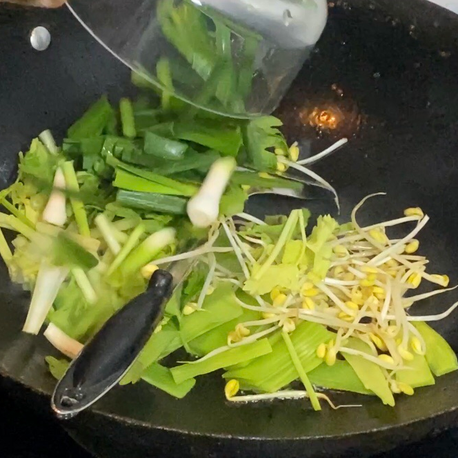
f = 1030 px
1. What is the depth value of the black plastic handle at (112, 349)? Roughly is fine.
50 centimeters
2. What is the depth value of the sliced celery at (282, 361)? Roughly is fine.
57 centimeters
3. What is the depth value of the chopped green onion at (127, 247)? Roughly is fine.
61 centimeters
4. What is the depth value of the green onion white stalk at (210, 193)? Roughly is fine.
62 centimeters
